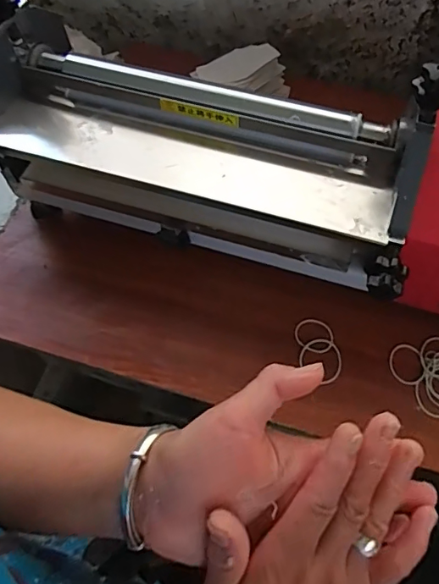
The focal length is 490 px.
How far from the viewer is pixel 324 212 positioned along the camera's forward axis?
0.534 metres

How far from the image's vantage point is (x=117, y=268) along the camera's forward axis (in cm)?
74.3

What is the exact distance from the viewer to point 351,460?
0.971 ft

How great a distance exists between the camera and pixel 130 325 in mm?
711

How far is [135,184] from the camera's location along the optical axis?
0.578 meters

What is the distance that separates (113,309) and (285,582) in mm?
475

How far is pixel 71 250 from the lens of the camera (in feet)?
2.498

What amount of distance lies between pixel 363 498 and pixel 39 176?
0.534 meters

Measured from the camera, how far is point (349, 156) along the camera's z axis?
1.844 ft

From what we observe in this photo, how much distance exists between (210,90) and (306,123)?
0.422 feet

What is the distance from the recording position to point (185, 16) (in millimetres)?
947

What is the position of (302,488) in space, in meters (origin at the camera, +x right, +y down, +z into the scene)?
(0.048, 0.100, 0.302)

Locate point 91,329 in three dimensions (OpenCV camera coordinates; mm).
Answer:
(-167, 37, 715)

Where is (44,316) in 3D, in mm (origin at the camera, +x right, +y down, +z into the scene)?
(-232, 19, 727)

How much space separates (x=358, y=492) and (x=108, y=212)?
18.89 inches

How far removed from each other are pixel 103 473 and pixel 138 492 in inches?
0.93

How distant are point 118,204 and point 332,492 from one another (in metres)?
0.436

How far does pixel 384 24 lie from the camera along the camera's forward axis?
2.727ft
